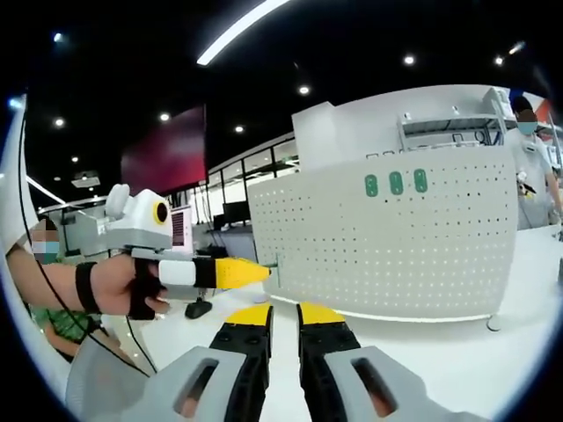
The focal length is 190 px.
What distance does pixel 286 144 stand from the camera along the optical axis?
3852 mm

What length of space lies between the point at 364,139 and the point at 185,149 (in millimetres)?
2555

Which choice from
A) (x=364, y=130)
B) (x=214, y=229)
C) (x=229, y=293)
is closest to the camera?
(x=229, y=293)

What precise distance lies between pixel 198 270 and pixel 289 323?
0.374 m

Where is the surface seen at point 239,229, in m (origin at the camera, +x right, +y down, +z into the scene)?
(-0.658, 0.182, 2.686)

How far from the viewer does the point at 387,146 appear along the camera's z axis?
7.341 feet

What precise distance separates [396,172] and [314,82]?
3071 millimetres

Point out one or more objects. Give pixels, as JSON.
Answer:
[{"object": "person", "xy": [530, 167]}]

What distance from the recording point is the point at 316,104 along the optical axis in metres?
2.838

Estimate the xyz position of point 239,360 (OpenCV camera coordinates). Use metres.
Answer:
(-0.015, 0.049, 0.048)

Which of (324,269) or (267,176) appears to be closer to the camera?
(324,269)

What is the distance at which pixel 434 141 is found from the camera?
1.774m

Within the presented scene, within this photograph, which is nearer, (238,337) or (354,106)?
(238,337)

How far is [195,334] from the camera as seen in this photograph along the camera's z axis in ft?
1.252

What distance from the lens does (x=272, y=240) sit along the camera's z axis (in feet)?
1.772

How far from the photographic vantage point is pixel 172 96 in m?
2.144

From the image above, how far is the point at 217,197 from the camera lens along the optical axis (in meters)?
5.598

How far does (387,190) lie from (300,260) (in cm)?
28.4
